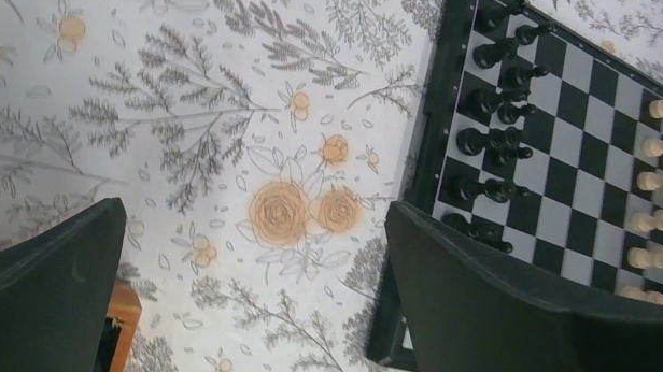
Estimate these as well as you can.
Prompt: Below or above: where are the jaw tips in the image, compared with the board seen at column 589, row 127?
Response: Below.

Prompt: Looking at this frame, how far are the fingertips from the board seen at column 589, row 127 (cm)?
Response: About 34.1 cm.

